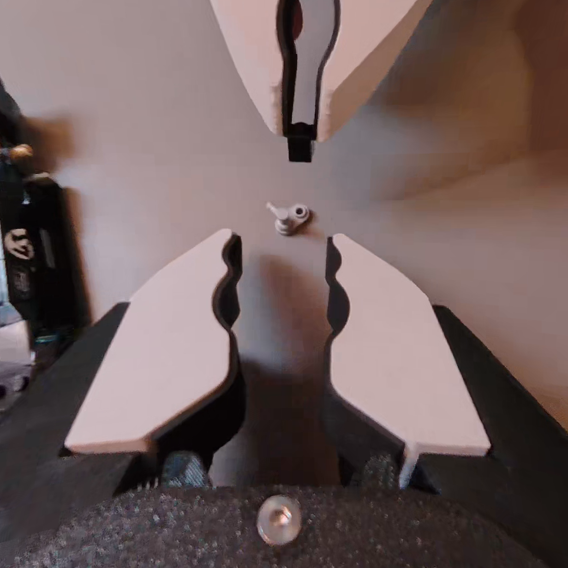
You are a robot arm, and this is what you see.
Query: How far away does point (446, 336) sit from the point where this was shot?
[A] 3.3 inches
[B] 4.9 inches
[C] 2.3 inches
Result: A
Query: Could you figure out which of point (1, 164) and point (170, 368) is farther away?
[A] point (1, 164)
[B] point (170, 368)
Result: A
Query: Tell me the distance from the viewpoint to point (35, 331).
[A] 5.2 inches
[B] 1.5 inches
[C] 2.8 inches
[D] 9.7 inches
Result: A
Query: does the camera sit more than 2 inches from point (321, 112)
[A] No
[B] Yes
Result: B
